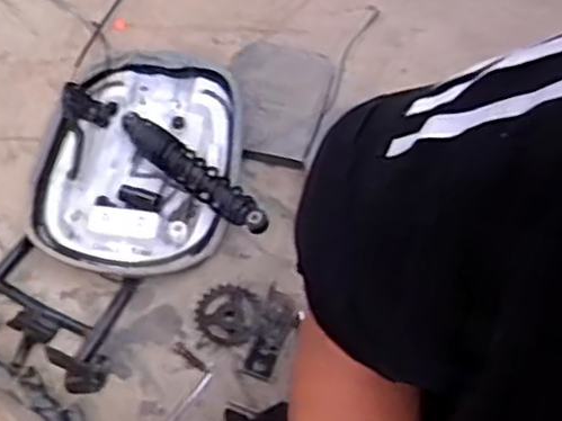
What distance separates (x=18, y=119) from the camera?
1.10m

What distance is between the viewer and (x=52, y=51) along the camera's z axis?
46.39 inches

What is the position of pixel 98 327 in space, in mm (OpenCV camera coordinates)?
(-227, 145, 933)

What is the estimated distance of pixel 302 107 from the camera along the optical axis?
1097 millimetres

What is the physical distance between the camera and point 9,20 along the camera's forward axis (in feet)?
3.96

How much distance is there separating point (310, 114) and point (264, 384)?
39.7 centimetres

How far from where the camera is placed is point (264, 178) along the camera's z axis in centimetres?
106.5

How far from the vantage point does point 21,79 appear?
3.777 ft

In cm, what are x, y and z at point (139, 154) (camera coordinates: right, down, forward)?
(-19.6, -7.7, 103.8)

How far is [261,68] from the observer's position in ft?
3.62

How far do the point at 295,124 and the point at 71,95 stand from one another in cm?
31.6

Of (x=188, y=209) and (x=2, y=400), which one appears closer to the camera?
(x=2, y=400)

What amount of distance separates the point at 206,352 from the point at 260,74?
1.360ft

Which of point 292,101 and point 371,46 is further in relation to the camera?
point 371,46

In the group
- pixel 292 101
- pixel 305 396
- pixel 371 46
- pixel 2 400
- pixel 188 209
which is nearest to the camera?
pixel 305 396

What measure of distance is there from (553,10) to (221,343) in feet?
2.67

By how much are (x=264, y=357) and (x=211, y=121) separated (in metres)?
0.35

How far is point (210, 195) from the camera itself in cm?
95.7

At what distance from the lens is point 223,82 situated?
1.10 metres

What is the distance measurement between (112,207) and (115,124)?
0.14 m

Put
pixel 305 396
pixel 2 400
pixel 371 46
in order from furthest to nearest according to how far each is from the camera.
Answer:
pixel 371 46
pixel 2 400
pixel 305 396

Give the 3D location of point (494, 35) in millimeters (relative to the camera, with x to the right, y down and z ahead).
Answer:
(353, -289, 1264)

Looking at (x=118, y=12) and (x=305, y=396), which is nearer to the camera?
(x=305, y=396)
